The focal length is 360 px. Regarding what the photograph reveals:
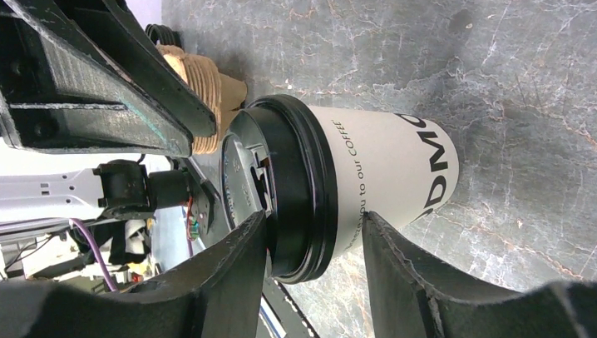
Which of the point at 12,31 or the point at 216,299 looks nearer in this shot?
the point at 216,299

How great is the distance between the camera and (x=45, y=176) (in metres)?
0.484

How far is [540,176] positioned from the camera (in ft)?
0.552

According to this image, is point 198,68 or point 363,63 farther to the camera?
point 198,68

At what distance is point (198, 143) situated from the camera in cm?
40.1

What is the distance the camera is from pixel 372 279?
0.378 ft

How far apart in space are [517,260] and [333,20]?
21.4cm

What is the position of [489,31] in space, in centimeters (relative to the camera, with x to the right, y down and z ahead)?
(10.0, -7.2, 18.3)

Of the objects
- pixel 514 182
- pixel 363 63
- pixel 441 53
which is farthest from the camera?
pixel 363 63

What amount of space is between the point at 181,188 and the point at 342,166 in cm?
50.9

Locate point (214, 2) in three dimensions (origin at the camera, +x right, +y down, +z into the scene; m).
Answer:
(-0.108, -0.216, 0.476)

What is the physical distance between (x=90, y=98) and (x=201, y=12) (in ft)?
1.282

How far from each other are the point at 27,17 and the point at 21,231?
2.630 ft

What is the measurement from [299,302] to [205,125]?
245 mm

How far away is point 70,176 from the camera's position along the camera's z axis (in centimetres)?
50.3

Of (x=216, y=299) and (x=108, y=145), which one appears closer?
(x=216, y=299)

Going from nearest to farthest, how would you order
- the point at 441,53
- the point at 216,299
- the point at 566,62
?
the point at 216,299 → the point at 566,62 → the point at 441,53

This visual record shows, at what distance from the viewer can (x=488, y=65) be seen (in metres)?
0.185

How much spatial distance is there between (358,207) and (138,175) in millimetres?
497

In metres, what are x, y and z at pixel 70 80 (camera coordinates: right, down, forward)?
(-0.106, -0.041, 0.173)

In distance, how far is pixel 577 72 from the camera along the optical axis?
0.152 m

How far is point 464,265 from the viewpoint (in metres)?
0.208

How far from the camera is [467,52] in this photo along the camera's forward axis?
194 millimetres
